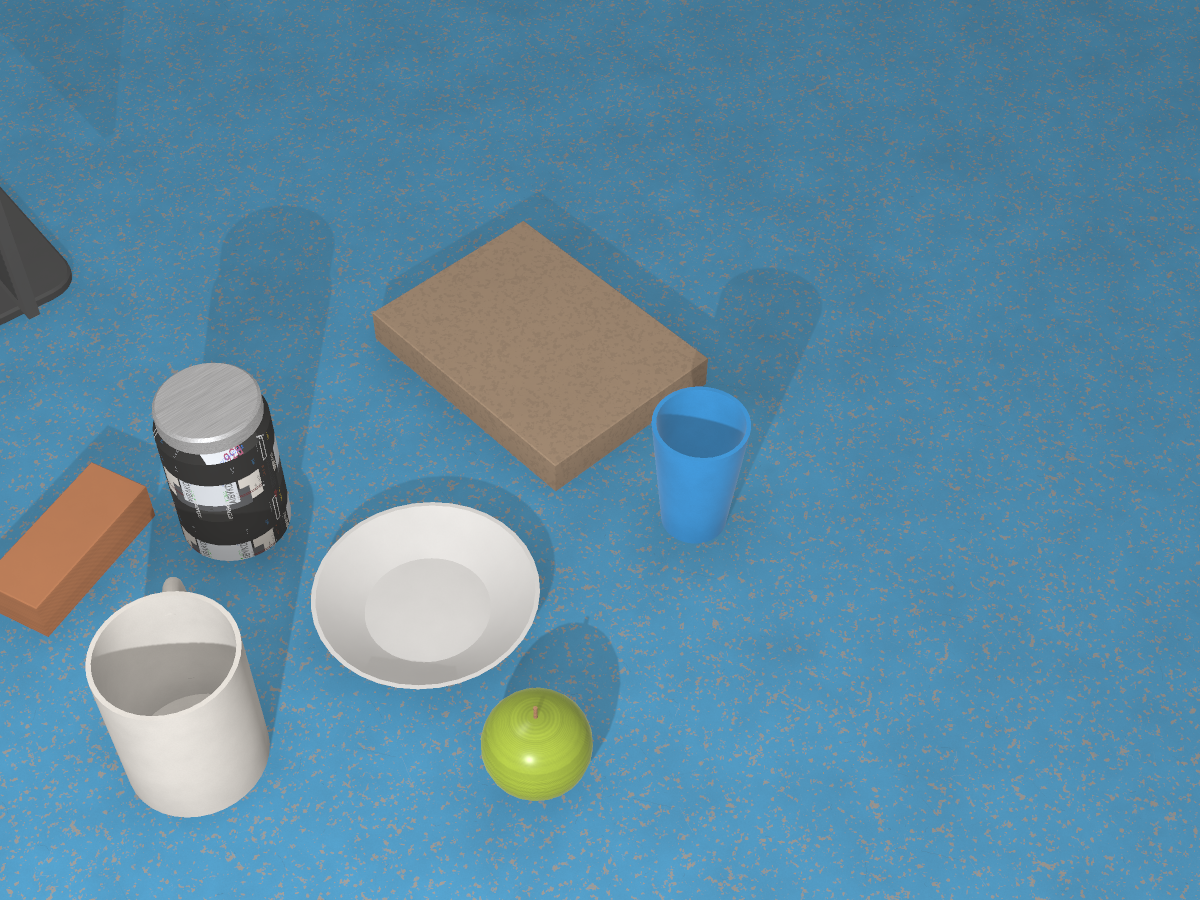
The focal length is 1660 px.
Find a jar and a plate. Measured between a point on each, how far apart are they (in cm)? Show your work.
Jar: at (221, 461), depth ≈ 104.9 cm
Plate: at (425, 595), depth ≈ 111.1 cm
Gap across the image ≈ 15.2 cm
Depth gap = 111.1 - 104.9 = 6.2 cm
Straight-line distance = sqrt(gap across the image^2 + depth gap^2) = sqrt(15.2^2 + 6.2^2) = 16.4 cm
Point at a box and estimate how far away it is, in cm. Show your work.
Pixel: (71, 547)
Opposite edges: (8, 616), (129, 479)
Apparent size = sqrt((129 - 8)^2 + (616 - 479)^2) = 183 px
True size ≈ 12.0 cm
Distance from the camera = focal length * true size / apparent size = 1660 * 12.0 / 183 = 108.9 cm
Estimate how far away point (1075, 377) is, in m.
1.249
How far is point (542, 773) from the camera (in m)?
0.976
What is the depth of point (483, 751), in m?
0.995
